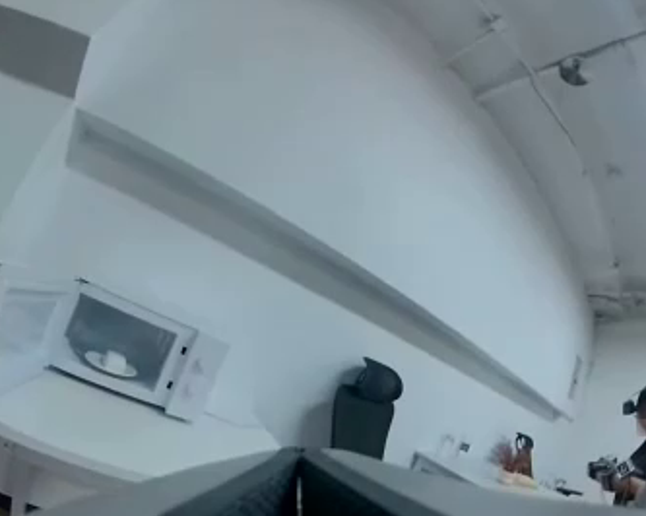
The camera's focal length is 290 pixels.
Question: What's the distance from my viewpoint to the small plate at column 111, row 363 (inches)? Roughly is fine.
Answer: ~25in

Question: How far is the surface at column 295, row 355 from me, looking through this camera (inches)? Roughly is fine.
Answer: ~47in

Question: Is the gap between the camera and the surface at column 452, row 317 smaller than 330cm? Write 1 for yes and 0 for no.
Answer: 1

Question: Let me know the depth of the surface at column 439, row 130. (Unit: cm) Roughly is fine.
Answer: ~161cm

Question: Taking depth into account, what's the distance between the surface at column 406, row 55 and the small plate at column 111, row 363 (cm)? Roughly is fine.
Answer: ~201cm

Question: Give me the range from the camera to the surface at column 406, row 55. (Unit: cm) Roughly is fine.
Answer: ~155cm

